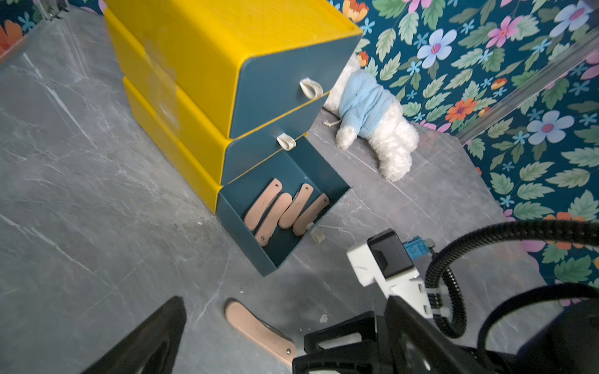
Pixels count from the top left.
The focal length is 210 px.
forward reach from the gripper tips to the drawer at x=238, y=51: 9.6cm.
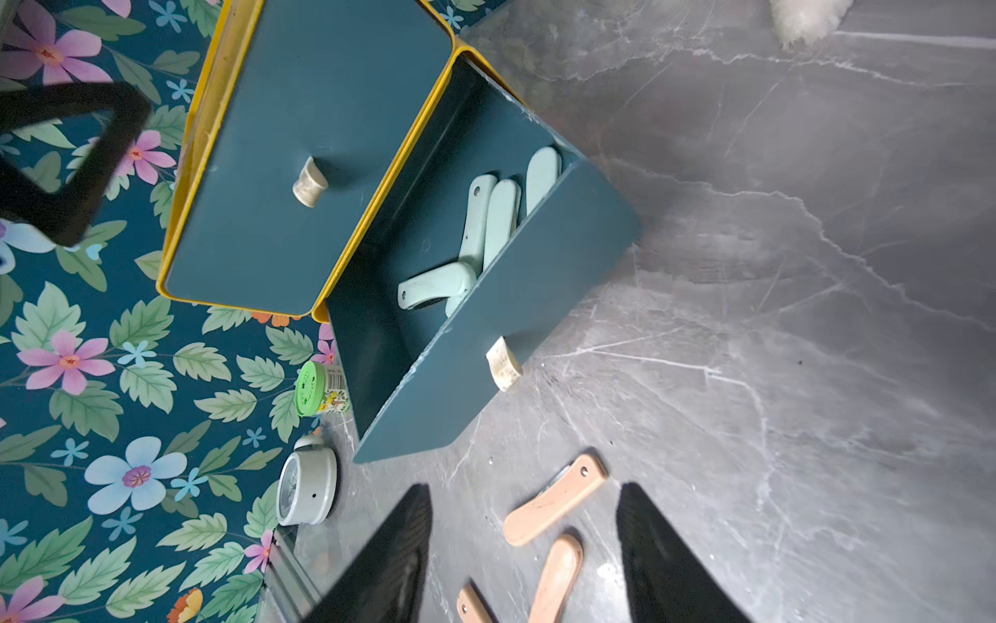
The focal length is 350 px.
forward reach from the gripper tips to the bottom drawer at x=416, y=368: 6.9cm.
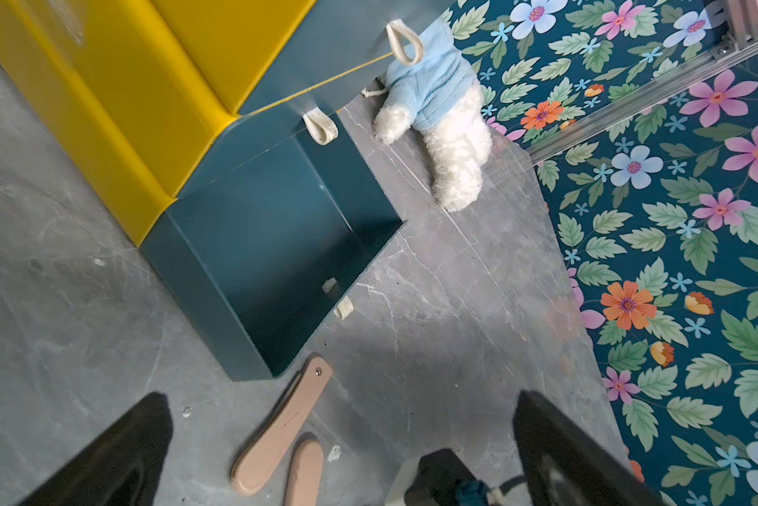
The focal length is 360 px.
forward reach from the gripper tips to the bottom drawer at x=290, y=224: 22.3cm.
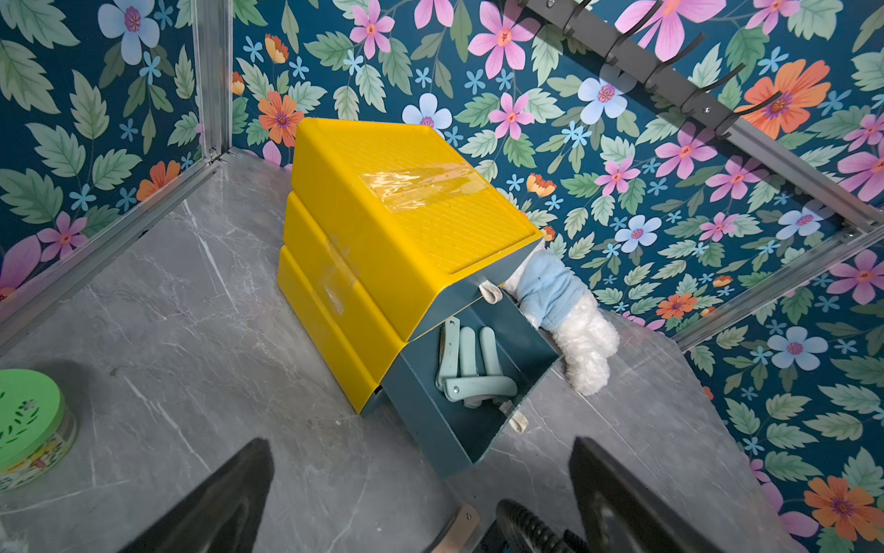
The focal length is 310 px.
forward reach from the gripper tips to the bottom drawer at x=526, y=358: 24.9cm.
